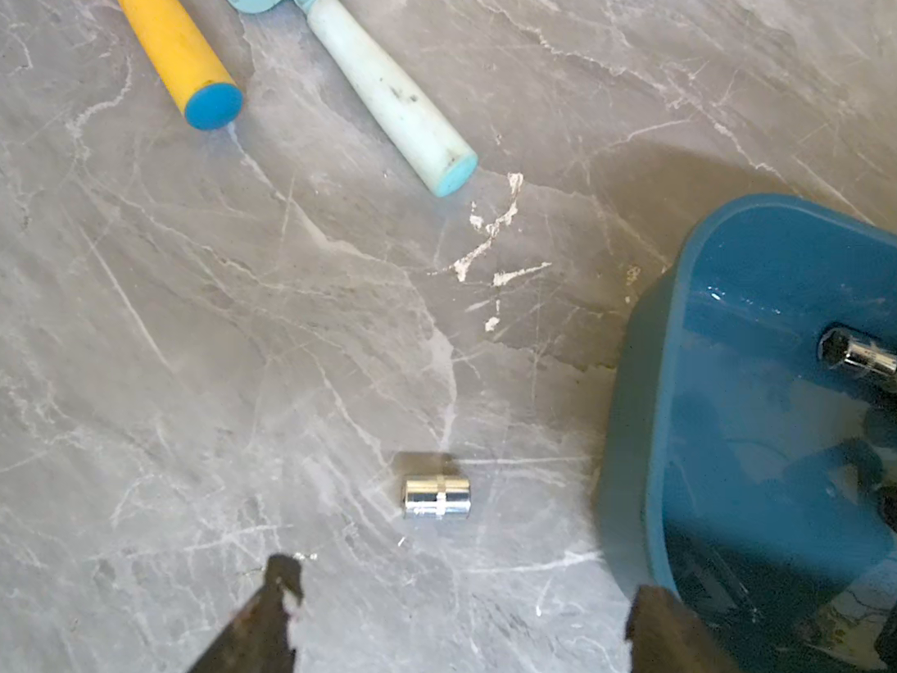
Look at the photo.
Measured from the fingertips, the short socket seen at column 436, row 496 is 11 centimeters away.
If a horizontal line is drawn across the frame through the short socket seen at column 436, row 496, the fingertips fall below it.
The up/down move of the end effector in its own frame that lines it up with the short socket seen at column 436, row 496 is 6 centimeters down.
